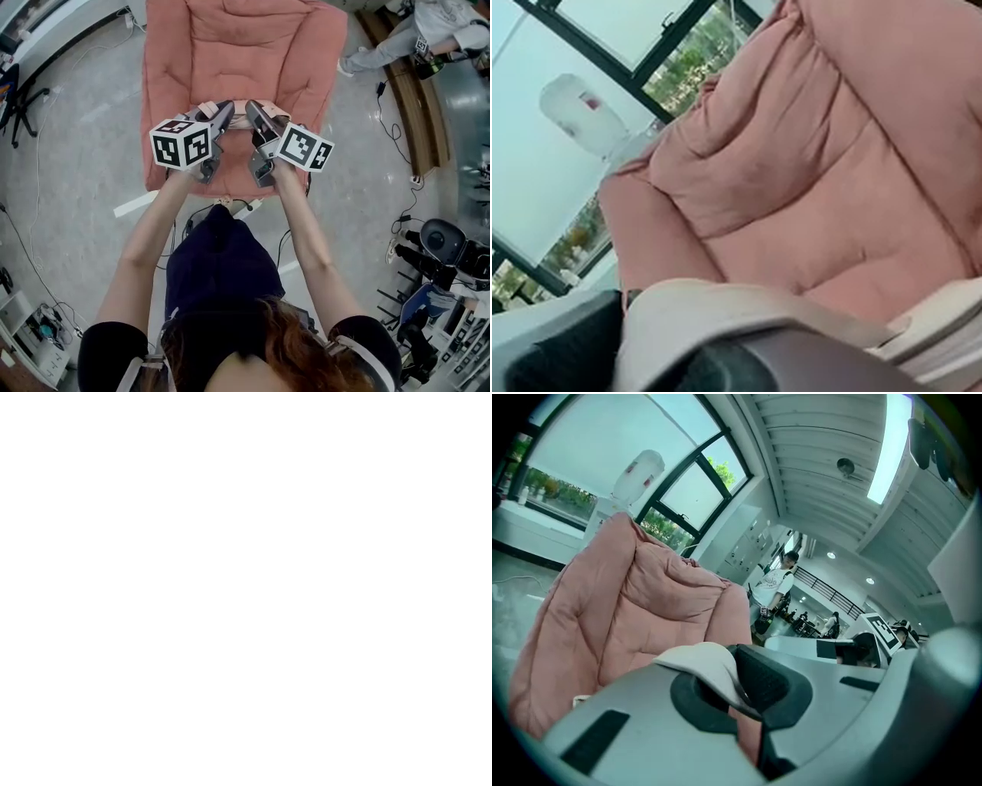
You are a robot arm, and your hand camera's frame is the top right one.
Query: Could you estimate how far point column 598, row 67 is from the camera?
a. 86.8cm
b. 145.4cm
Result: b
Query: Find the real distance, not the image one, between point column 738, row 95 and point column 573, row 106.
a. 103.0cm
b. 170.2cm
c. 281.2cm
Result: a
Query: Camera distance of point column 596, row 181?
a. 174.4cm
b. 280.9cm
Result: a
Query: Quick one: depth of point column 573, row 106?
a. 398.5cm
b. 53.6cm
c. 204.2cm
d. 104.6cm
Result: d
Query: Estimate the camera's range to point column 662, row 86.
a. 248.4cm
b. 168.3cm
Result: b
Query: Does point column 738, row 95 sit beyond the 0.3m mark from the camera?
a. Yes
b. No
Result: a
